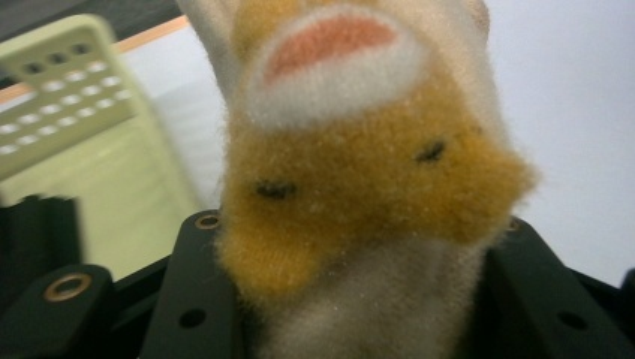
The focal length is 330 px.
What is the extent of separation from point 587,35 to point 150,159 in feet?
1.283

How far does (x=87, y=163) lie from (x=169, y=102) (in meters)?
0.078

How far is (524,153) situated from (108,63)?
0.311 metres

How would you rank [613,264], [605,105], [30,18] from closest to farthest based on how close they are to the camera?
[613,264]
[605,105]
[30,18]

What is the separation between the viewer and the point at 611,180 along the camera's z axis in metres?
0.240

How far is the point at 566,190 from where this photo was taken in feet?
0.782

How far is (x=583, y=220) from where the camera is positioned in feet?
0.753

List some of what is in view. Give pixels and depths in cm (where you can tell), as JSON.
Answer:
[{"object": "sock", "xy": [360, 172]}, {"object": "basket", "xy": [68, 127], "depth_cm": 24.2}]

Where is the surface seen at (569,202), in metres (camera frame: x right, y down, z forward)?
(0.184, 0.017, 0.235)

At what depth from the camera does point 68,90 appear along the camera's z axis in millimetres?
223

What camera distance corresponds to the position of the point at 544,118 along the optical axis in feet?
0.856

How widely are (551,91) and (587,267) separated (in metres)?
0.143

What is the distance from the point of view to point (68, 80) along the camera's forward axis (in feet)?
0.715

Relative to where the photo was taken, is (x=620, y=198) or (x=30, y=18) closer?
(x=620, y=198)

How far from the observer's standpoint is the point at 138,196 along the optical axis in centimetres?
23.9

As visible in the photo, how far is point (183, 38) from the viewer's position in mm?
296

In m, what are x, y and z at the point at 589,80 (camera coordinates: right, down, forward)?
(0.230, -0.085, 0.273)

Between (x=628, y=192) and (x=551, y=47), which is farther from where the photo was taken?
(x=551, y=47)
